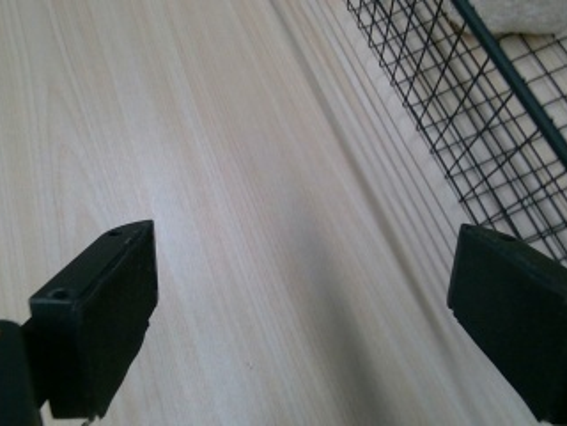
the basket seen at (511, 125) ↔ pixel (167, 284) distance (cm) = 18.0
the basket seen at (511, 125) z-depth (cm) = 18.5
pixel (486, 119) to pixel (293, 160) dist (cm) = 9.3
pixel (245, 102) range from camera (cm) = 20.5
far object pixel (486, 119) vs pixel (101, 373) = pixel (486, 119)
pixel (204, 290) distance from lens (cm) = 18.2
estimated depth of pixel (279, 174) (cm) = 19.2
